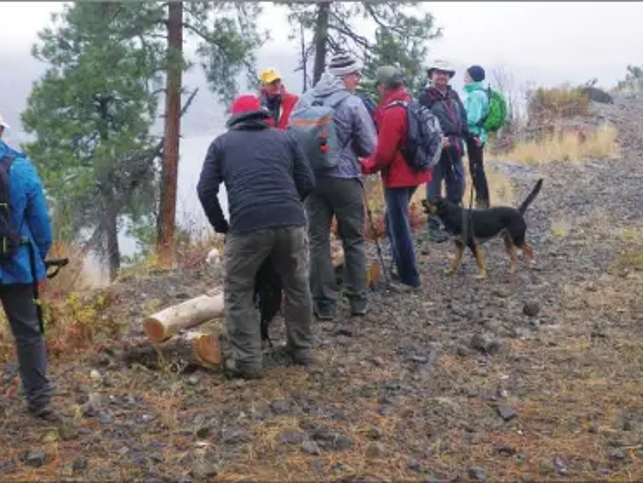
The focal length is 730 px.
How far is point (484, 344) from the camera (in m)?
5.570
